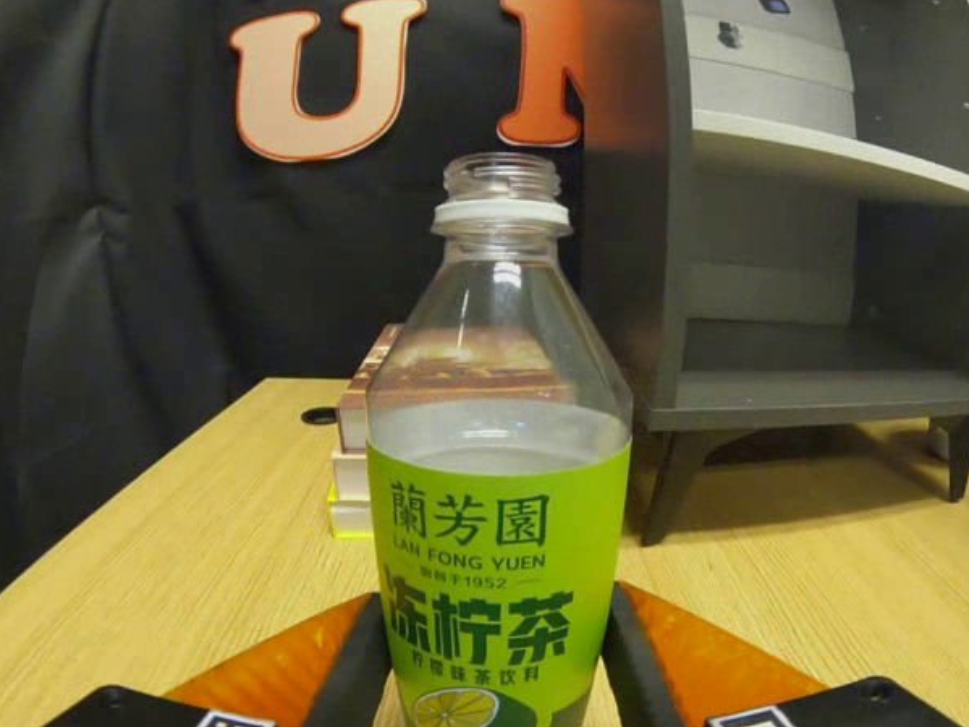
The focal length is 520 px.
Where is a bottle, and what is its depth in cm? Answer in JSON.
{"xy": [499, 395], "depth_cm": 10.1}
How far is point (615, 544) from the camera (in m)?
0.114
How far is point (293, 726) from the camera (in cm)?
7.1
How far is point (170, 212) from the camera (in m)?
0.752
